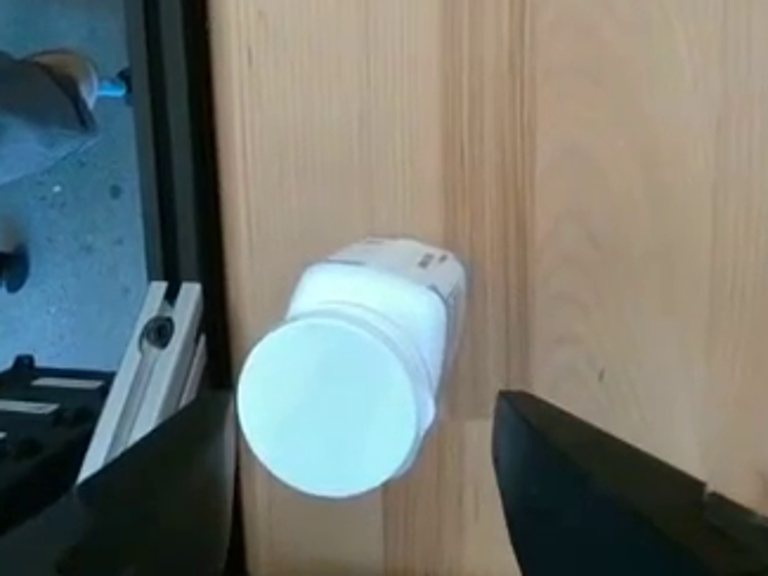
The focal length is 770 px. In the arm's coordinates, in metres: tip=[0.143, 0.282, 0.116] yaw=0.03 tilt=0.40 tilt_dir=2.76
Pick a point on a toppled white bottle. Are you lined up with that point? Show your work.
Toppled white bottle: at (346, 360)
Where the gripper would land: (503, 273)
Gap right in the image ≈ -0.020 m
Gap up in the image ≈ -0.004 m
Image right, in the arm's axes = (cos(yaw), sin(yaw)) = (cos(0.03), sin(0.03)) = (1.000, 0.030)
Image up, in the arm's axes = (-sin(yaw), cos(yaw)) = (-0.030, 1.000)
Move = gap right × image right + gap up × image up = -0.020 × (1.000, 0.030) + (-0.004) × (-0.030, 1.000) = (-0.020, -0.005) m
New position = tip + move = (0.143, 0.282) + (-0.020, -0.005) = (0.123, 0.277) m
Distance to move = √((-0.020)² + (-0.005)²) = 0.021 m
Lined up (within 0.02 m)? 0.021 ≥ 0.02, so no
